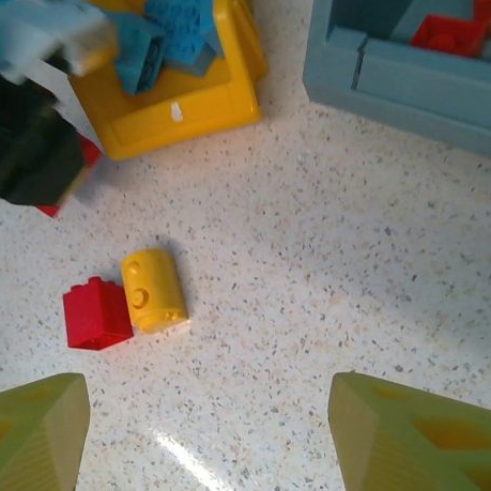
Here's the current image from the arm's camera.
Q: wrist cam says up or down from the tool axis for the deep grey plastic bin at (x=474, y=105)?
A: up
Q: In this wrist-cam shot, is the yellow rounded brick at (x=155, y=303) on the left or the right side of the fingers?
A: left
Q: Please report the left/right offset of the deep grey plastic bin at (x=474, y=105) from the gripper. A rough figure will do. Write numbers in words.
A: right: twelve centimetres
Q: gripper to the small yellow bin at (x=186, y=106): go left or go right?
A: left
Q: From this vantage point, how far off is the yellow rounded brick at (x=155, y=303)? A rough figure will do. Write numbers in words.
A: twenty-six centimetres
